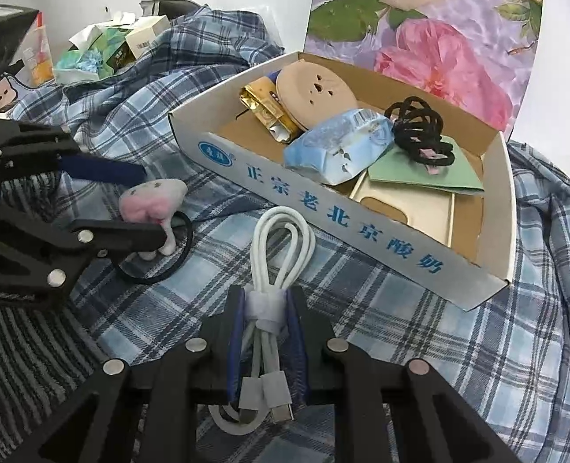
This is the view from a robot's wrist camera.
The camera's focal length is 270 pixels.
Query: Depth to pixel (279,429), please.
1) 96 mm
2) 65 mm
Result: 1
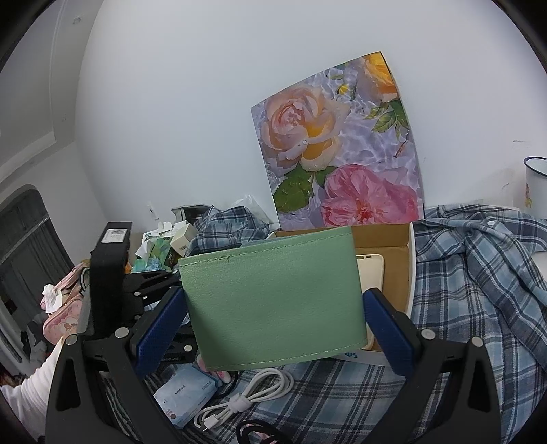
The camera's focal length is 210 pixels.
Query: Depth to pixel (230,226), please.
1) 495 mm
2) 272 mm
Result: 1
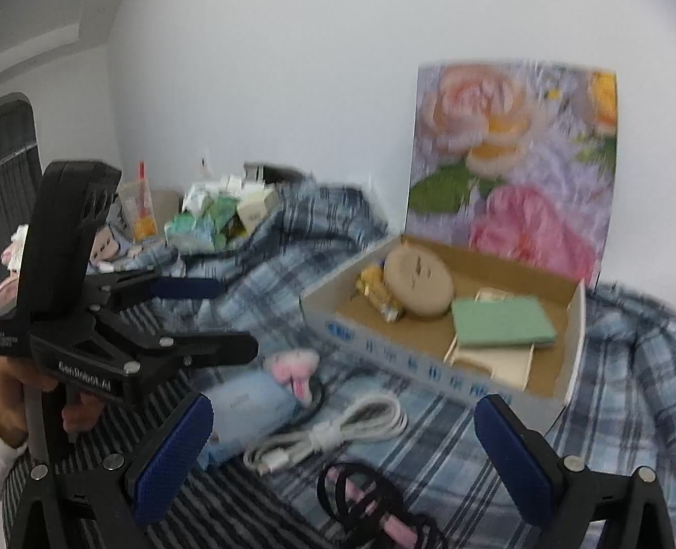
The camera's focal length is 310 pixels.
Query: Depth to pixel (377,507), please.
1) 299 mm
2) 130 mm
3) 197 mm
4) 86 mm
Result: 2
